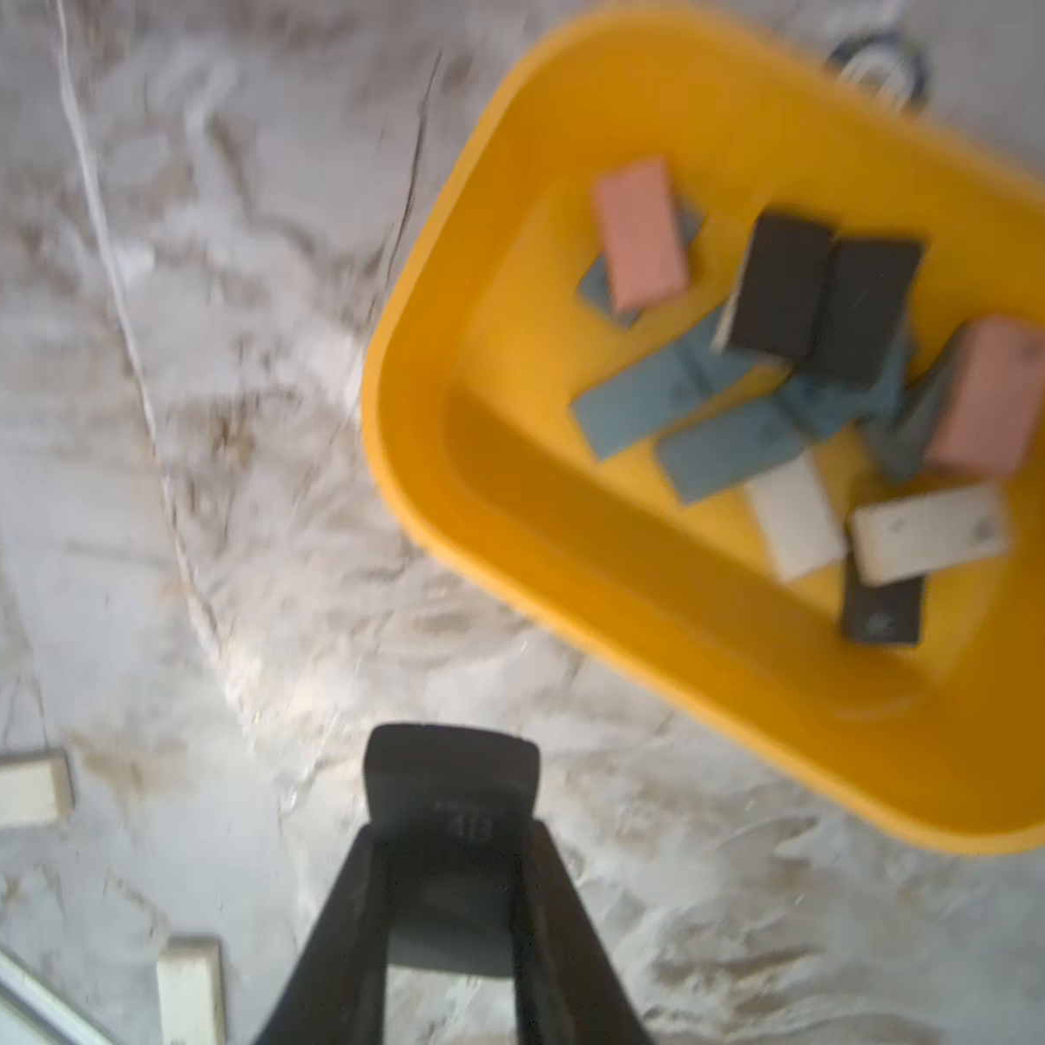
width across the small white rectangular rubber eraser at (932, 531)	2.5 cm.
Euclidean the small white rectangular rubber eraser at (932, 531)–the black eraser at (874, 263)	8.7 cm.
the black eraser at (874, 263) range from camera	19.0 cm.
